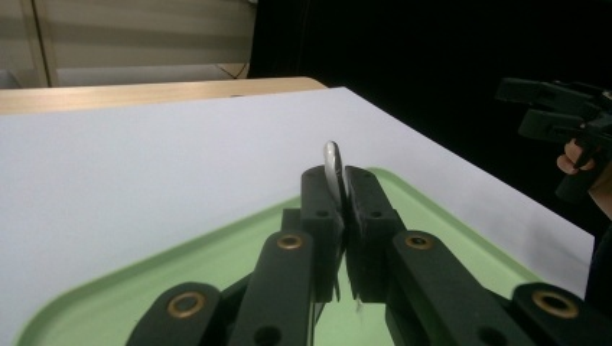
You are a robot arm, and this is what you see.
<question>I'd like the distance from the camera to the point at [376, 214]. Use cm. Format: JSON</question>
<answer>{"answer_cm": 8.1}</answer>
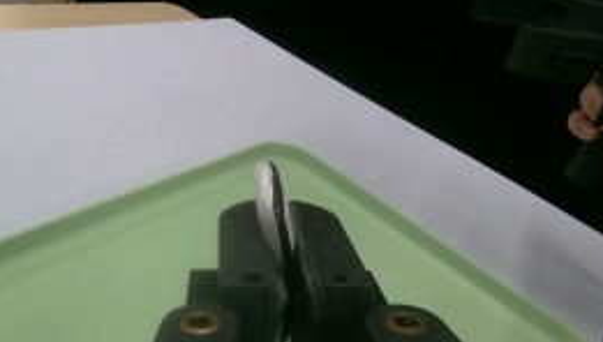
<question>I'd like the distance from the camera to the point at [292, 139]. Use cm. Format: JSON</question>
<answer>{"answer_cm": 43.7}</answer>
